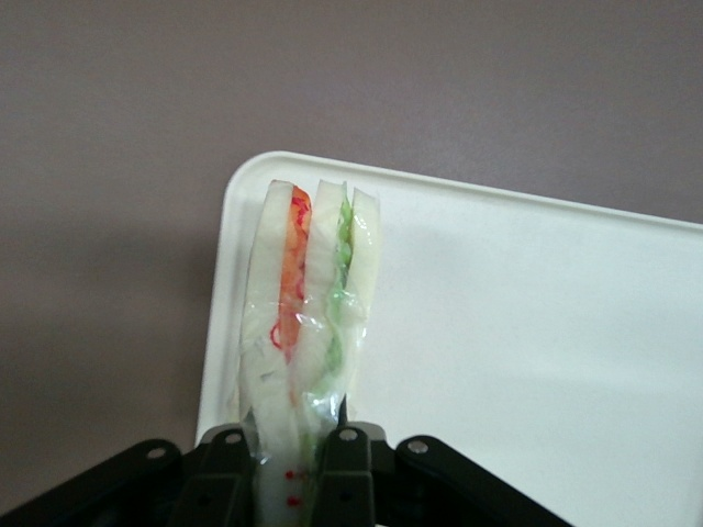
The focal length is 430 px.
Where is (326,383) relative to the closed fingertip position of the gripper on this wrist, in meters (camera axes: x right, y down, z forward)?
(0.004, -0.017, -0.033)

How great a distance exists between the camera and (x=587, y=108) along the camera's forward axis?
274mm

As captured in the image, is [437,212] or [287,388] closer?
[287,388]

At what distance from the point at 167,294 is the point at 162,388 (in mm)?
64

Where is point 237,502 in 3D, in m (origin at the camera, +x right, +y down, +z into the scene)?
(-0.026, 0.052, 0.094)

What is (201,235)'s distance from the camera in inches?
10.77

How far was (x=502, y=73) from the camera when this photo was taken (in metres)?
0.27

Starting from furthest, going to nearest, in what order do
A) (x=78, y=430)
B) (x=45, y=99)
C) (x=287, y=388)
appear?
1. (x=78, y=430)
2. (x=45, y=99)
3. (x=287, y=388)

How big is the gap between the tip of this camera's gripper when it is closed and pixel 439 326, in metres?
0.14

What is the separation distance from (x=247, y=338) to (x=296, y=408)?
0.093 ft

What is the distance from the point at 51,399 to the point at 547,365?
33.6 centimetres

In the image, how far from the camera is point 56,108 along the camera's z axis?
10.24 inches

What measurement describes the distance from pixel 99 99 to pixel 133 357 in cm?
16.5

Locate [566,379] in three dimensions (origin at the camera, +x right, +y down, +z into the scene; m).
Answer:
(0.147, 0.077, 0.295)

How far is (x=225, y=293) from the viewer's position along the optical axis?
0.904 feet

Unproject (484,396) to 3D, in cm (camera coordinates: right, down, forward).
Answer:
(9.0, 8.8, 29.3)

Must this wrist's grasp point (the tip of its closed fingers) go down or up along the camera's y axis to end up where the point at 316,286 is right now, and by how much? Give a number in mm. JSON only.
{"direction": "up", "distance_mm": 47}

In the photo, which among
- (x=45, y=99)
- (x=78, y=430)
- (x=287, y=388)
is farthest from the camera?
(x=78, y=430)

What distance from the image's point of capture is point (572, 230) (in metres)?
0.28

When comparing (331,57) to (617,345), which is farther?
(617,345)

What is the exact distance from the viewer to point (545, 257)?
0.930 feet

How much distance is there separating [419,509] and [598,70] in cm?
28.7

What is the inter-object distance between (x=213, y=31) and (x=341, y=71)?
0.08 meters

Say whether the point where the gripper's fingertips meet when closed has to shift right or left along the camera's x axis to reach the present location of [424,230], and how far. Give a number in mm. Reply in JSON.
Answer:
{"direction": "right", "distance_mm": 58}

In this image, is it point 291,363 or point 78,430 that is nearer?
point 291,363

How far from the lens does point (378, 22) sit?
10.36 inches

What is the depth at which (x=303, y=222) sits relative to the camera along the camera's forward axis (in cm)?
15.2
